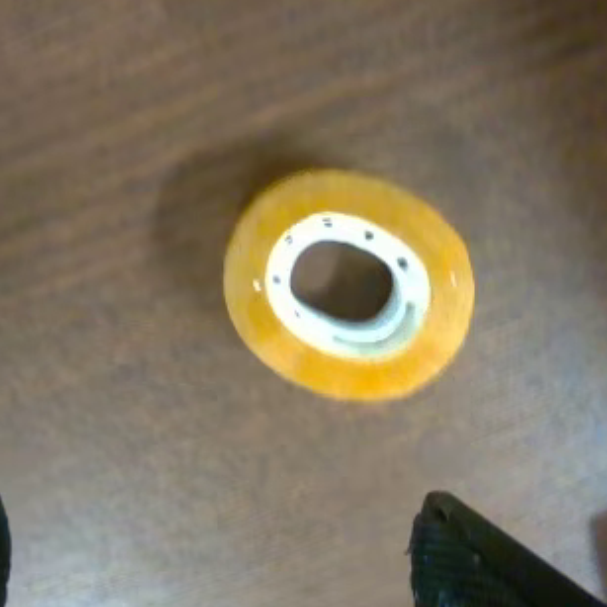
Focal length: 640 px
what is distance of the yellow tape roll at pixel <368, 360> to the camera 151 mm.
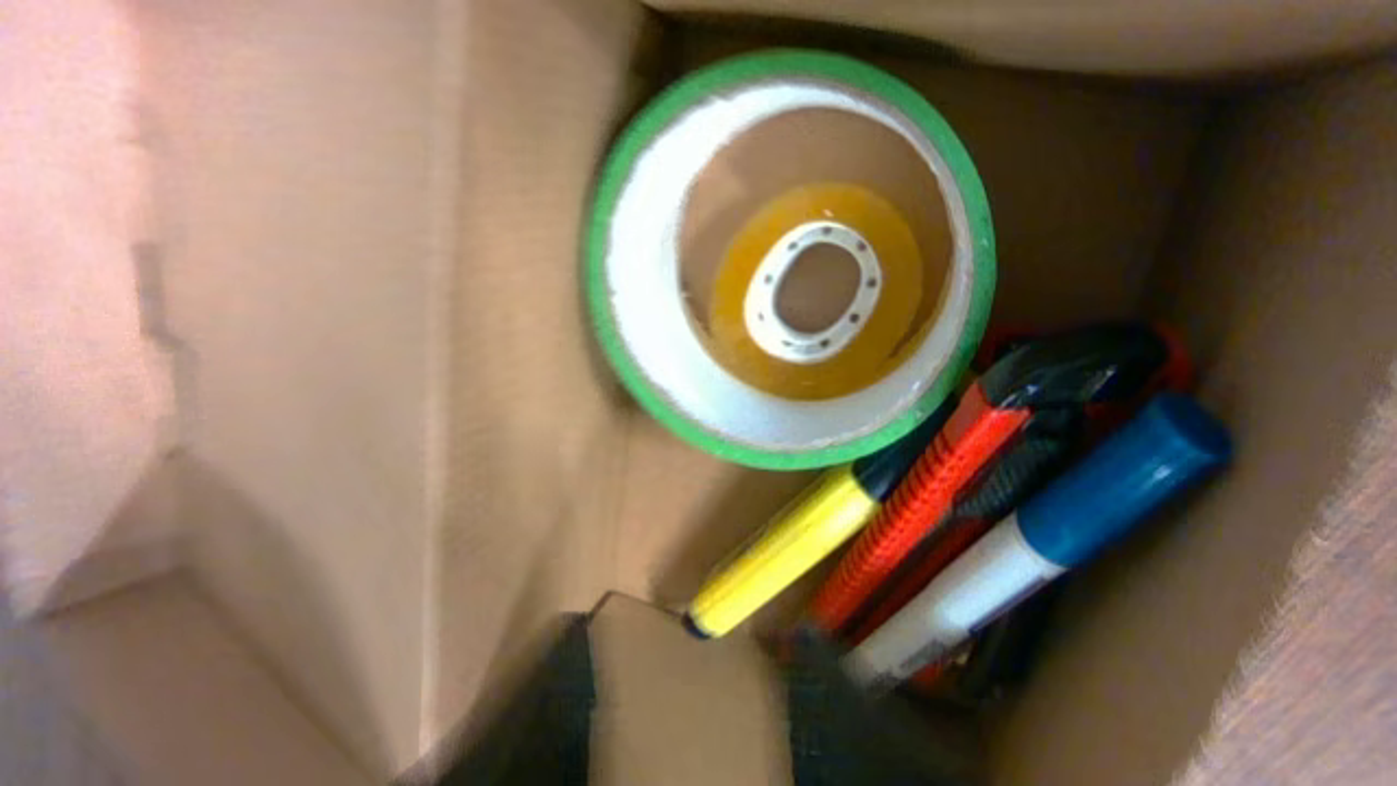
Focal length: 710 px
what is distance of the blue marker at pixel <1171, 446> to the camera 121 mm.
